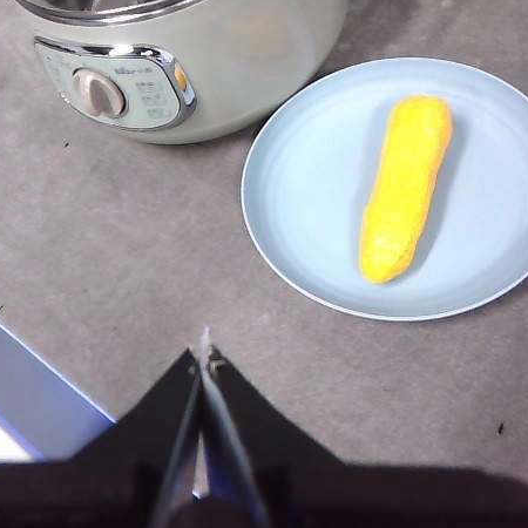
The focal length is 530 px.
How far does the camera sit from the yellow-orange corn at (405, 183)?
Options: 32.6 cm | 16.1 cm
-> 32.6 cm
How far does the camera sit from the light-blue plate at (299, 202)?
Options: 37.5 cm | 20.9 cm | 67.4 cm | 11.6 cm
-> 37.5 cm
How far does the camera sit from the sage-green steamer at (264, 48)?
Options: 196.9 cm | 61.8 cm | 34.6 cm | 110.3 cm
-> 34.6 cm
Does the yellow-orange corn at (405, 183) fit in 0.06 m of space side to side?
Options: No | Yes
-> Yes
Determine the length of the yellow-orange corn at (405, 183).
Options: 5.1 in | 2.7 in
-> 5.1 in
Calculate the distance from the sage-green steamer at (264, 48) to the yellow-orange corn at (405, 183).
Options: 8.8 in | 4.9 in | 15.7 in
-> 4.9 in
